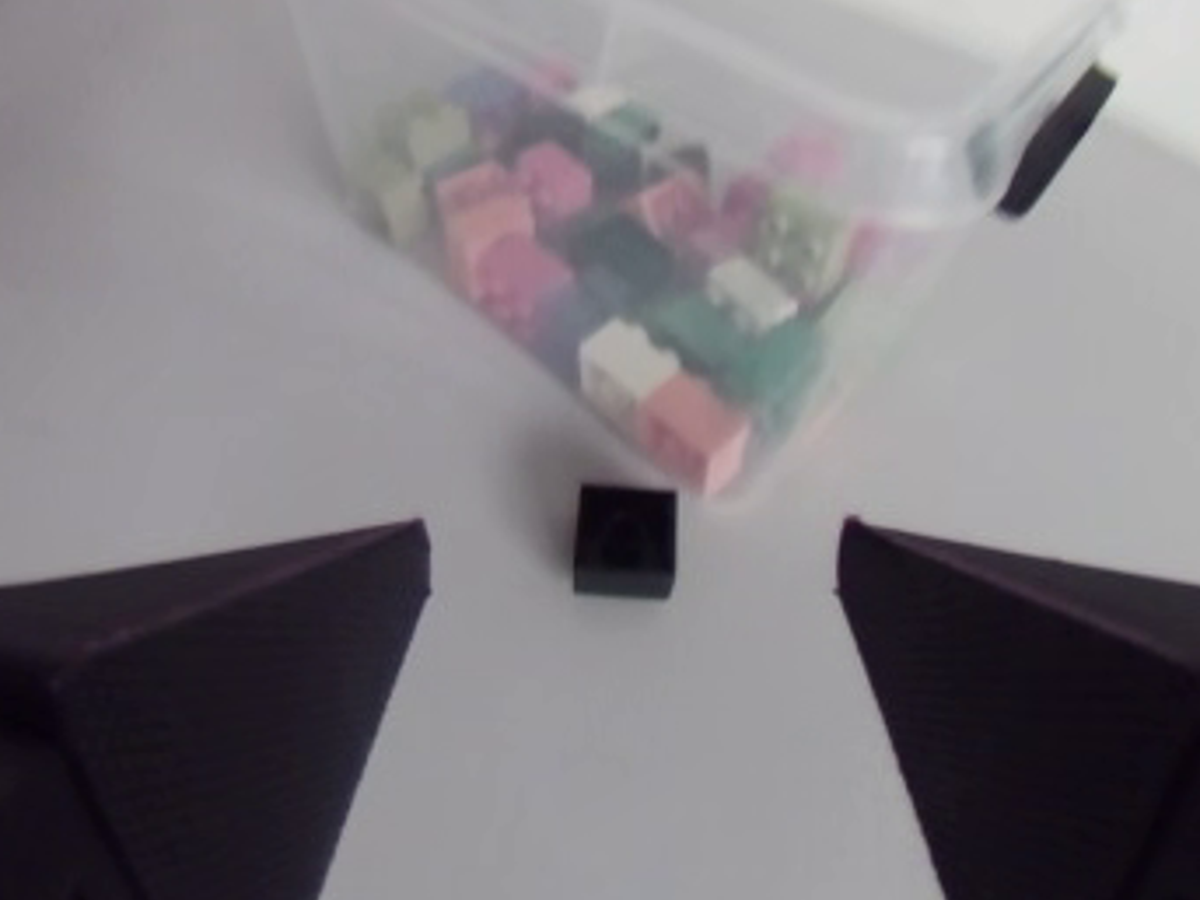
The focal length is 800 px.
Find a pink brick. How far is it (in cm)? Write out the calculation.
Location: (694, 428)
Edge pixels: (649, 396), (737, 470)
Size in the image = √((737 - 649)² + (470 - 396)²) = 115 px
True size ≈ 3.9 cm
Depth = focal length · true size / size in the image = 800 · 3.9 / 115 = 27.1 cm
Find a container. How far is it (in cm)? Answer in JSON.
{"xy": [694, 47], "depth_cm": 14.2}
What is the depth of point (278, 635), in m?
0.07
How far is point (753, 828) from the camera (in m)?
0.20
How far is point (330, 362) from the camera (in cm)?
30.9
